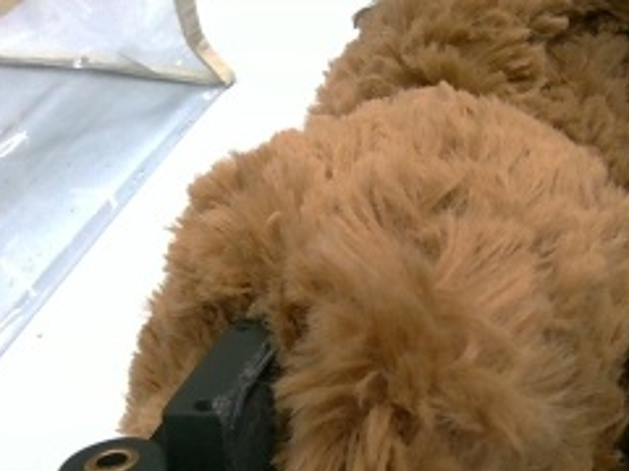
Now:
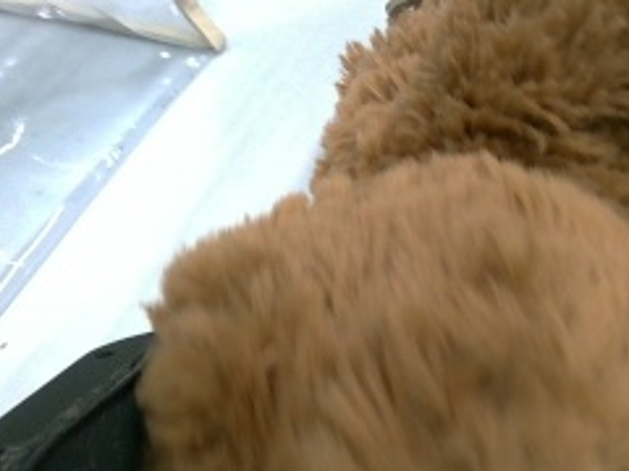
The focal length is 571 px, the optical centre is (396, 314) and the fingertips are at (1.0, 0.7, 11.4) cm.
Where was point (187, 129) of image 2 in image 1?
[200, 151]
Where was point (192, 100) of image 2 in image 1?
[204, 127]
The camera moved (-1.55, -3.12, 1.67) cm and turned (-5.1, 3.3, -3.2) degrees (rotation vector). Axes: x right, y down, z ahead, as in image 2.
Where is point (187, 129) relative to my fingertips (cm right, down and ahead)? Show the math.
In image 1: (200, 151)
Lens distortion: small
With the camera's turn undone = (200, 151) rotated by (5.1, -3.3, 3.2) degrees = (167, 78)
Parallax in y = 78 - 129 = -51 px
Pixels from centre = 78 - 314 = -236 px
Depth = (focal length * move down - pixels from centre * move ahead) / parallax = (571 * (-3.12) - (-236) * 1.67) / (-51) = (-1781.52 - (-394.12)) / (-51) = -1387.4 / (-51) = 27.2 cm
Right of the camera = (x - centre x) * depth / focal length = (187 - 396) * 27.2 / 571 = -10.0 cm
Down from the camera = (y - centre y) * depth / focal length = (129 - 314) * 27.2 / 571 = -8.8 cm
Offset = (right, down, depth) - fingertips = (-10.0, -8.8, 27.2) - (1.0, 0.7, 11.4) = (-11.0, -9.5, 15.8) cm
Between the fingers? no
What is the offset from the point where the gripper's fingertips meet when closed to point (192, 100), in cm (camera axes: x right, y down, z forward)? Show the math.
In image 1: (204, 127)
Lens distortion: small
With the camera's turn undone = (204, 127) rotated by (5.1, -3.3, 3.2) degrees = (172, 52)
Parallax in y = 52 - 100 = -48 px
Pixels from centre = 52 - 314 = -262 px
Depth = (focal length * move down - pixels from centre * move ahead) / parallax = (571 * (-3.12) - (-262) * 1.67) / (-48) = (-1781.52 - (-437.54)) / (-48) = -1343.98 / (-48) = 28.0 cm
Right of the camera = (x - centre x) * depth / focal length = (192 - 396) * 28.0 / 571 = -10.0 cm
Down from the camera = (y - centre y) * depth / focal length = (100 - 314) * 28.0 / 571 = -10.5 cm
Offset = (right, down, depth) - fingertips = (-10.0, -10.5, 28.0) - (1.0, 0.7, 11.4) = (-11.0, -11.2, 16.6) cm
Between the fingers? no
